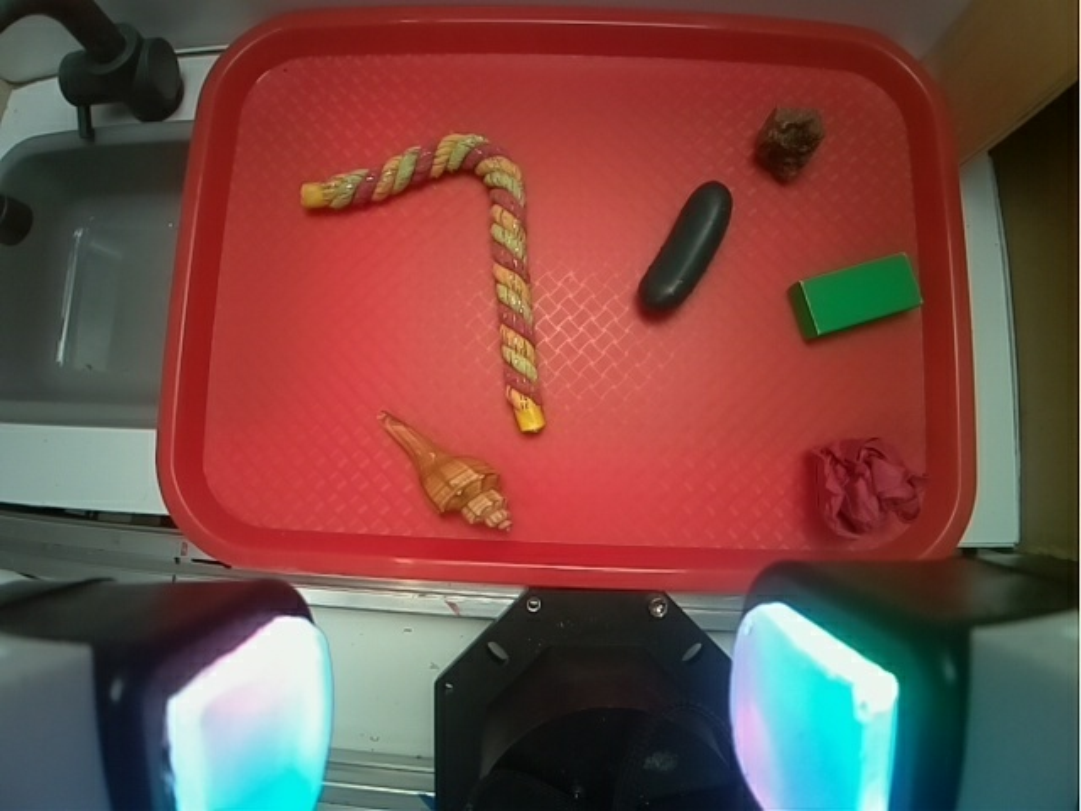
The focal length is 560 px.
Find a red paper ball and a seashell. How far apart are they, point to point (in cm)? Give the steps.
Red paper ball: pixel (865, 485), depth ≈ 25.4 cm
Seashell: pixel (450, 478), depth ≈ 28.1 cm
Offset across the image ≈ 19.7 cm
Depth offset = 28.1 − 25.4 = 2.7 cm
Straight-line distance = √(offset across the image² + depth offset²) = √(19.7² + 2.7²) = 19.9 cm
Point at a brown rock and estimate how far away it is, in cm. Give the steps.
Location: (791, 141)
Edge pixels: (767, 171), (809, 108)
Size in the image = √((809 − 767)² + (171 − 108)²) = 76 px
True size ≈ 3.7 cm
Depth = focal length × true size / size in the image = 560 × 3.7 / 76 = 27.3 cm
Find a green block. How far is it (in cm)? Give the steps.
Location: (857, 294)
Edge pixels: (849, 268), (865, 323)
Size in the image = √((865 − 849)² + (323 − 268)²) = 57 px
True size ≈ 3.0 cm
Depth = focal length × true size / size in the image = 560 × 3.0 / 57 = 29.5 cm
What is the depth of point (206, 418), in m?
0.301
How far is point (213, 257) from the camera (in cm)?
30.7
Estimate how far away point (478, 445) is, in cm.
29.4
